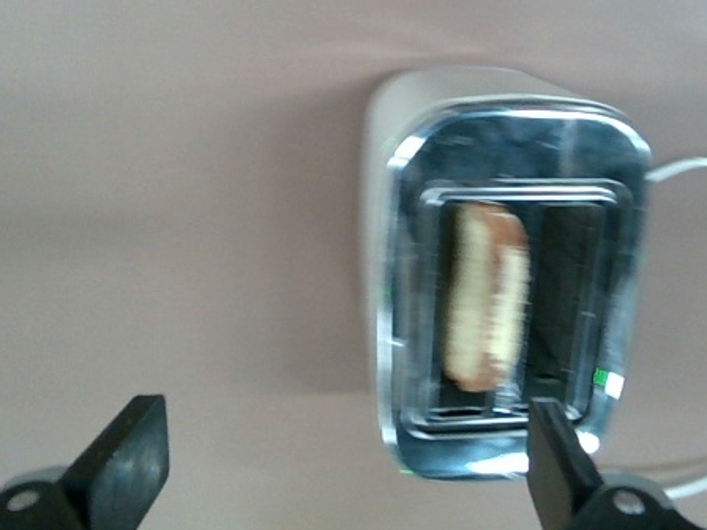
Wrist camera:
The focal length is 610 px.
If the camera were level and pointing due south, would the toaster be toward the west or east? west
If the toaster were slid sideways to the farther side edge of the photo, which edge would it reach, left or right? left
